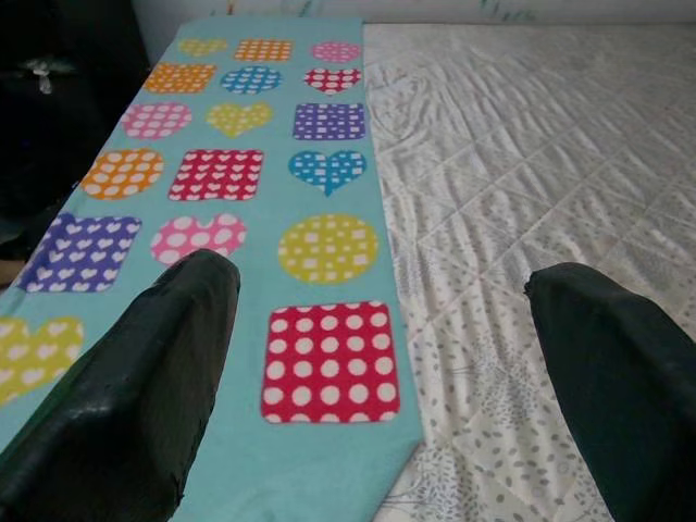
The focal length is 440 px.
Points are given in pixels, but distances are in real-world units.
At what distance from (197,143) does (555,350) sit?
78.7cm

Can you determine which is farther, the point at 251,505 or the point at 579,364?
the point at 251,505

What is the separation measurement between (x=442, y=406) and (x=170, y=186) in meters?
0.520

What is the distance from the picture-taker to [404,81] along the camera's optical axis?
978 mm

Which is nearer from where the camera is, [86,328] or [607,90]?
[86,328]

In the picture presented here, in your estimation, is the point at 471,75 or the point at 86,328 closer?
the point at 86,328

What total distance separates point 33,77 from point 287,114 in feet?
2.051

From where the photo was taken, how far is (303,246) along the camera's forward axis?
59.5cm

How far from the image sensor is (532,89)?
94.5cm

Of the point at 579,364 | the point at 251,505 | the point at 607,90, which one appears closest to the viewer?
the point at 579,364

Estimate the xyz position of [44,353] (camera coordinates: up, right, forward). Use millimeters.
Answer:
(-104, -324, 473)

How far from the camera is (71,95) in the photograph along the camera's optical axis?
1044 mm

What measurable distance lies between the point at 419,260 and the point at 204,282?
508mm

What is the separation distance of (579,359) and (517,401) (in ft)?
1.289

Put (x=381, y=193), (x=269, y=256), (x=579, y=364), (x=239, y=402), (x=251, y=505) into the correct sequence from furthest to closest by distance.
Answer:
(x=381, y=193), (x=269, y=256), (x=239, y=402), (x=251, y=505), (x=579, y=364)

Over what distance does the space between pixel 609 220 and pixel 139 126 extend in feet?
2.626

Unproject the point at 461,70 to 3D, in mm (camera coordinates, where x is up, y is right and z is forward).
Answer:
(432, 264, 1018)

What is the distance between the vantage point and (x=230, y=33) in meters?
1.144

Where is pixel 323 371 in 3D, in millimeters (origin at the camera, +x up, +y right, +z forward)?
(-118, -24, 455)

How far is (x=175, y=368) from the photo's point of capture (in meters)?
0.066

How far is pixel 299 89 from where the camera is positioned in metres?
0.929

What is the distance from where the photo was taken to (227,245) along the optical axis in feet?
1.962

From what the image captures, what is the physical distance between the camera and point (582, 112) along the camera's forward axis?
87.0 cm
